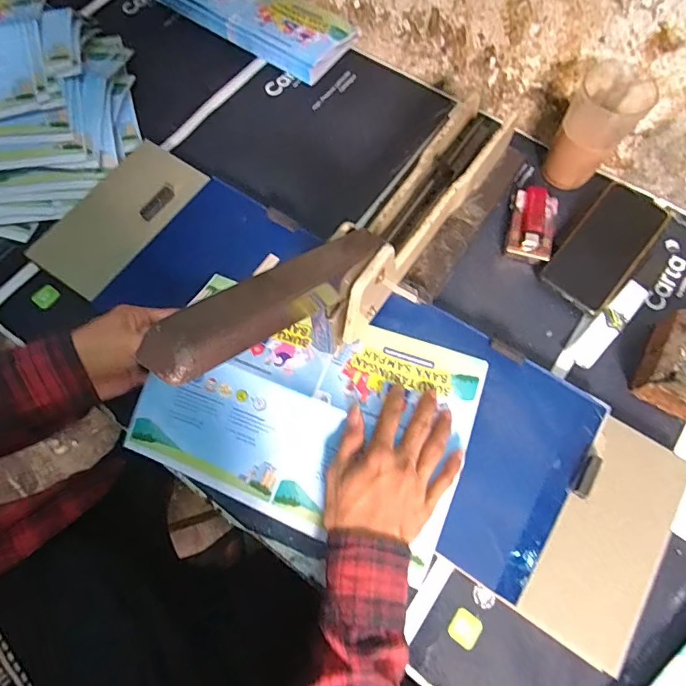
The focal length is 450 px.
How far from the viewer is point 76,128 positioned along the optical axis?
535mm

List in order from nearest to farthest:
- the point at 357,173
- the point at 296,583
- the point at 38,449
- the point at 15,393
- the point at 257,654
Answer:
the point at 15,393, the point at 257,654, the point at 296,583, the point at 357,173, the point at 38,449

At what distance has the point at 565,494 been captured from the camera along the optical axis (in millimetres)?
413

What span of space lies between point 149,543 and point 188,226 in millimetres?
414

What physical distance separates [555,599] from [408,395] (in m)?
0.217

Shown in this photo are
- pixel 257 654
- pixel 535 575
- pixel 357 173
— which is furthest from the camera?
pixel 357 173

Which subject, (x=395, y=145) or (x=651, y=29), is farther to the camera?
(x=395, y=145)

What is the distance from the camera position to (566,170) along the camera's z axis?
1.765ft

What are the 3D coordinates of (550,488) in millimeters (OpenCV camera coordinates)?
(194, 136, 418)

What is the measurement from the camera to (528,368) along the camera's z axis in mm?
459

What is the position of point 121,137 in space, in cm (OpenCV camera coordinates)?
(-29.0, -26.8, 58.3)

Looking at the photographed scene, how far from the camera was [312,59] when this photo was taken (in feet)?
2.004

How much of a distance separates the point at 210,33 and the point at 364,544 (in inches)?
29.18

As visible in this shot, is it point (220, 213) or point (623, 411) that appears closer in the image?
point (623, 411)

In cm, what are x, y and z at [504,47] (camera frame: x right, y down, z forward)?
(20.0, -36.5, 55.2)

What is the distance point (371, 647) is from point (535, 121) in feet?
2.075

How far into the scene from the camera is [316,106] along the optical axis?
62.6 centimetres

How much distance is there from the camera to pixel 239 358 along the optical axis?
42.5 centimetres

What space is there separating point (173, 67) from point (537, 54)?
489 millimetres

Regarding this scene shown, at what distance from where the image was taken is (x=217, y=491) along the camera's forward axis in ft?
1.408

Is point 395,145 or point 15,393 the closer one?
point 15,393

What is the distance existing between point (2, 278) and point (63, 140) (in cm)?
18.0

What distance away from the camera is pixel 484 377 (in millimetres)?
454
